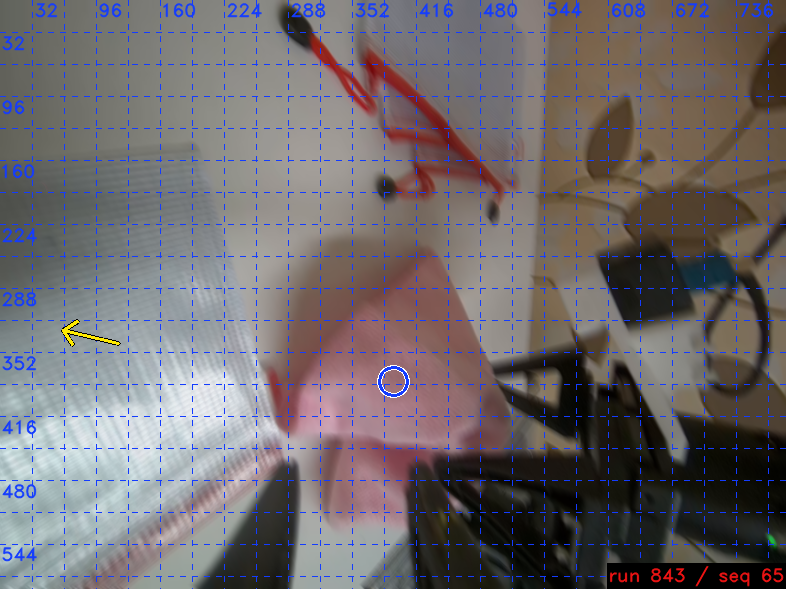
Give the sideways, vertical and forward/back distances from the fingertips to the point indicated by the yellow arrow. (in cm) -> left: 11.5, up: 1.7, forward: 4.7
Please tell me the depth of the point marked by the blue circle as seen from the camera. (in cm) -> 19.3
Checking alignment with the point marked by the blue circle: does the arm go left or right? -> right
